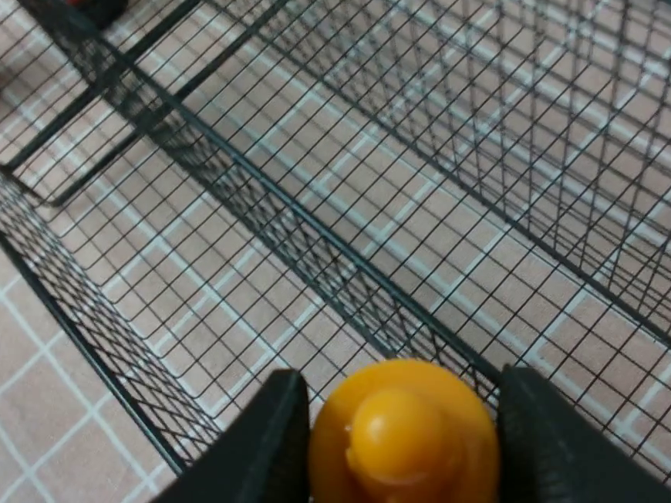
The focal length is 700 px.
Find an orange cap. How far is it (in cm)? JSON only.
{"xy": [405, 446], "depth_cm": 8.9}
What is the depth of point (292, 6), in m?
0.43
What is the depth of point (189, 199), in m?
0.39
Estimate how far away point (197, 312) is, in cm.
36.1
